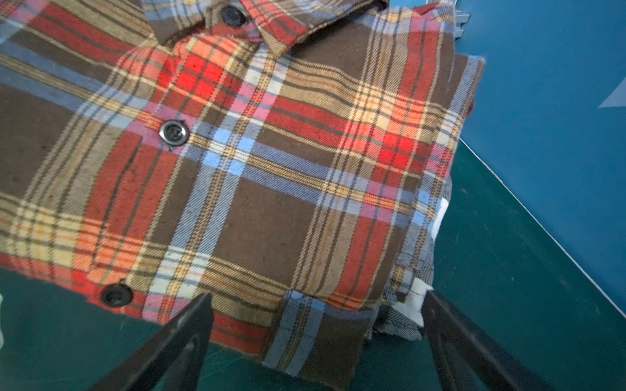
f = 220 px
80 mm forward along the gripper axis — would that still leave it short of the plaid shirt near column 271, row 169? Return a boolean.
False
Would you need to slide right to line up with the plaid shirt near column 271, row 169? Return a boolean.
False
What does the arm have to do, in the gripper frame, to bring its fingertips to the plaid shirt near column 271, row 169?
Left 25 mm / up 41 mm / forward 55 mm
